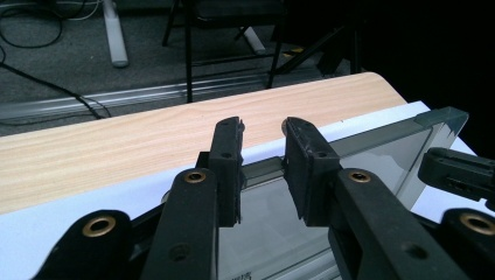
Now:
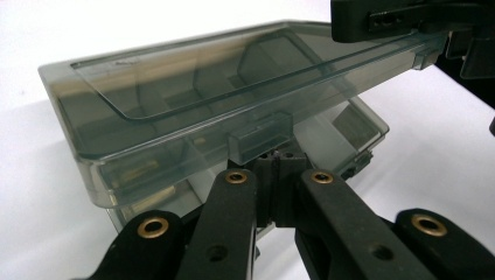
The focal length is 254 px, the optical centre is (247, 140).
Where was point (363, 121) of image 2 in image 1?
out of view
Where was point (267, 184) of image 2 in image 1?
moved
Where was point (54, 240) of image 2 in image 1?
out of view
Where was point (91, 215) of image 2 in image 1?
out of view
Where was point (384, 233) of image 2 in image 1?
on the gripper
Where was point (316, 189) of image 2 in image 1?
on the gripper
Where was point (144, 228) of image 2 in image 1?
on the gripper
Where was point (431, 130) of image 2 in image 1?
out of view
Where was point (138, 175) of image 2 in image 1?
out of view
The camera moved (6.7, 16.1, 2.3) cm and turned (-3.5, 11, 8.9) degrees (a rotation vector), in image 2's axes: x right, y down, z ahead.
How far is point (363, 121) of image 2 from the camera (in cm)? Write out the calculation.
Match in image 1: out of view, so can't triangulate
Estimated depth ≈ 20.8 cm
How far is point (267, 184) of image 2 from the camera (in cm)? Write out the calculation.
Match in image 1: it moved, so can't triangulate
Estimated depth ≈ 8.4 cm
